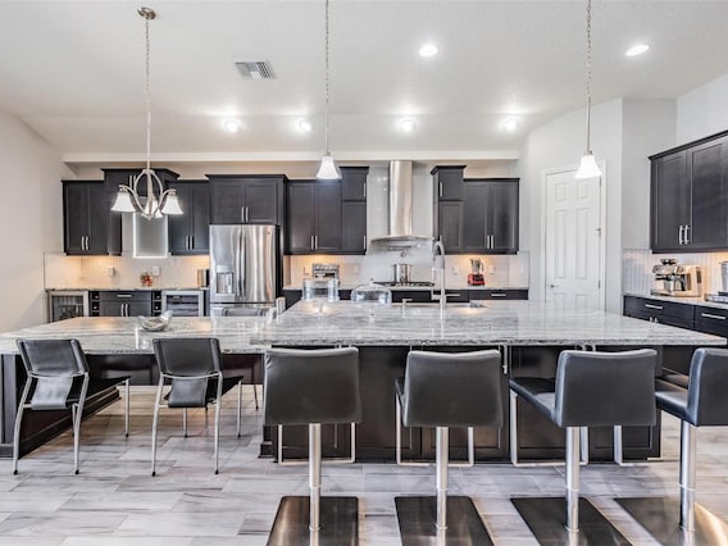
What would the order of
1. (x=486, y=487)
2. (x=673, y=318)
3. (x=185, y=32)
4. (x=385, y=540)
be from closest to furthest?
(x=385, y=540) → (x=486, y=487) → (x=185, y=32) → (x=673, y=318)

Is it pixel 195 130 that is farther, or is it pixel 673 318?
pixel 195 130

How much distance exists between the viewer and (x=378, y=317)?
2823 mm

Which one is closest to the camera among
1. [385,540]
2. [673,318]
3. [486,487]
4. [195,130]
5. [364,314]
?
[385,540]

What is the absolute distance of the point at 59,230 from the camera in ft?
20.0

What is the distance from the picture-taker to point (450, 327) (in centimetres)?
244

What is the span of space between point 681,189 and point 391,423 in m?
4.06

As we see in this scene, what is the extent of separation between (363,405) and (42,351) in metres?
1.91

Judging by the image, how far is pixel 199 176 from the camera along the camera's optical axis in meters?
6.64

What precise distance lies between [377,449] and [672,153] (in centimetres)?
437

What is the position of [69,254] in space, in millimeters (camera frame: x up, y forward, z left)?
(271, 6152, 4284)

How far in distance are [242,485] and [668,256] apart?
5016 mm

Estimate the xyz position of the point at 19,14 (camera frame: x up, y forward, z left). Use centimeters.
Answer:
(204, 333, 272)

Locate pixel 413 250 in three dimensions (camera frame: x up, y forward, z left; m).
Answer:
(0.34, 6.46, -0.74)

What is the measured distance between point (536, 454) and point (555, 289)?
3.29 meters

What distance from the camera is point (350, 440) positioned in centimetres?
258

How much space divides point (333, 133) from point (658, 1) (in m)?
3.66

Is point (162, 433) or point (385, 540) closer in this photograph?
point (385, 540)

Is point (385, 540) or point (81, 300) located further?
point (81, 300)

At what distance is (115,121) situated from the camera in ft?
17.9

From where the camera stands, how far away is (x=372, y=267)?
6.44 meters

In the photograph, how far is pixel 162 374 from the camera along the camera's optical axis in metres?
2.52

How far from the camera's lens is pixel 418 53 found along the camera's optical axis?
12.8ft
